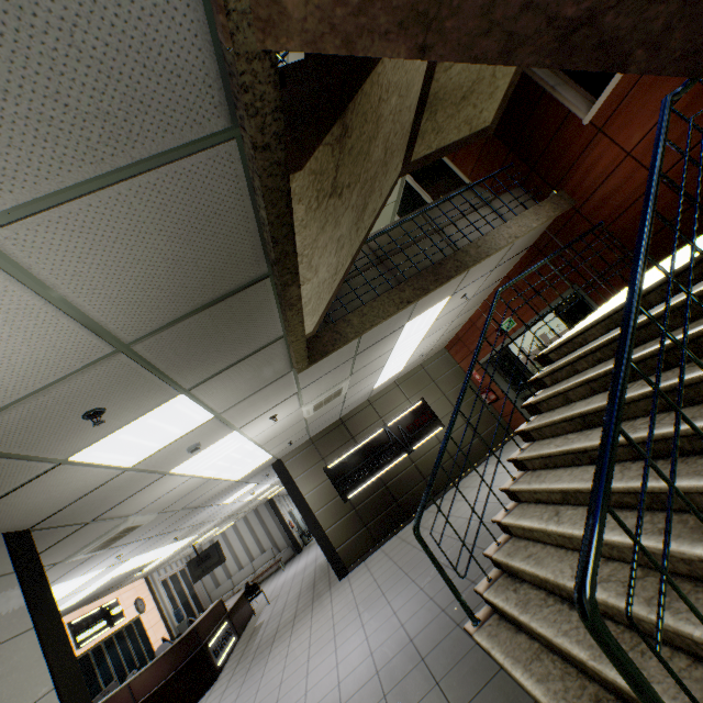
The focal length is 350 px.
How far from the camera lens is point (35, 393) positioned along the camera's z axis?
77.4 inches

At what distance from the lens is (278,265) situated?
216 cm

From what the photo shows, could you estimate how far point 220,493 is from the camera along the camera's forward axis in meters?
8.40

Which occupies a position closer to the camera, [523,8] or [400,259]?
[523,8]

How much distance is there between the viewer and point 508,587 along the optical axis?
3.14 metres

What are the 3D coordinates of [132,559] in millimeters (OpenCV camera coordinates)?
(-5367, 5098, 8609)

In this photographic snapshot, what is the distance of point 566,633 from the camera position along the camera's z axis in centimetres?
227

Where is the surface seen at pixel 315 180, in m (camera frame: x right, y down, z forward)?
(-0.24, -1.13, 2.33)

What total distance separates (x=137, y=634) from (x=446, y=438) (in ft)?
43.1

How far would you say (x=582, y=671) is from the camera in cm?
218

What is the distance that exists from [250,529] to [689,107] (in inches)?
866

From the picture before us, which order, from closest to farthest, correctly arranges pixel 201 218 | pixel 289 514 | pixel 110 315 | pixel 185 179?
pixel 185 179 → pixel 201 218 → pixel 110 315 → pixel 289 514

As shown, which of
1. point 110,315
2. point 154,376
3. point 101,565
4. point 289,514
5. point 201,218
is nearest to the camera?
point 201,218

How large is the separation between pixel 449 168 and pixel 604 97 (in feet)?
10.7

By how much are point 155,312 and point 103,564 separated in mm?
7658

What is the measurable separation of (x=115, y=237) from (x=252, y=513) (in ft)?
69.1

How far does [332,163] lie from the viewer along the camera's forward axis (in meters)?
2.47

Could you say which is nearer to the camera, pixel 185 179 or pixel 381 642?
pixel 185 179

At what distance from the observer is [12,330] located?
154cm

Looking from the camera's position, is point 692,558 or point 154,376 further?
point 154,376

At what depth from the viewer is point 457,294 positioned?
617cm

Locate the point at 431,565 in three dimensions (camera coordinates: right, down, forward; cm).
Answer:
(130, 349, 575)

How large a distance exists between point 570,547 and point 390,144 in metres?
4.17
